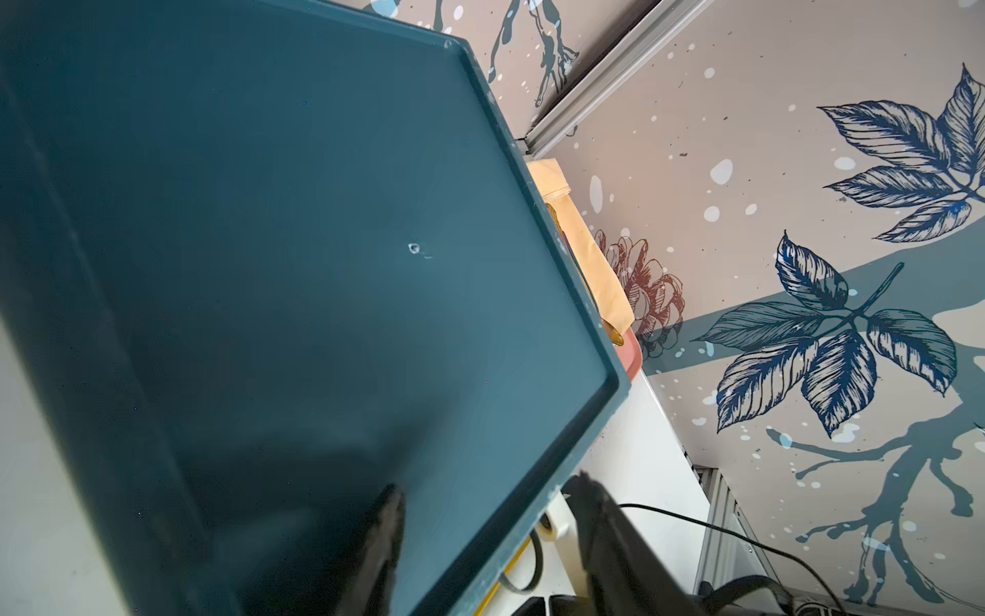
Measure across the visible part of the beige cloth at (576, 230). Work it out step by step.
True size ≈ 32.0 cm
Endpoints: (541, 160), (626, 330)
Size in the image = √((626 - 541)² + (330 - 160)²) = 190 px
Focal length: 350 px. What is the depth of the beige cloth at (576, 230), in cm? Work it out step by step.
Distance = focal length · true size / size in the image = 350 · 32.0 / 190 = 58.9 cm
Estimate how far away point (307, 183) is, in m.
0.109
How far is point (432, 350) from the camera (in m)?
0.120
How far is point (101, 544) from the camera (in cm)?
6.5
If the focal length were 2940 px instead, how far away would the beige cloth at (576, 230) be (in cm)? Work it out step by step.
Distance = focal length · true size / size in the image = 2940 · 32.0 / 190 = 495.2 cm
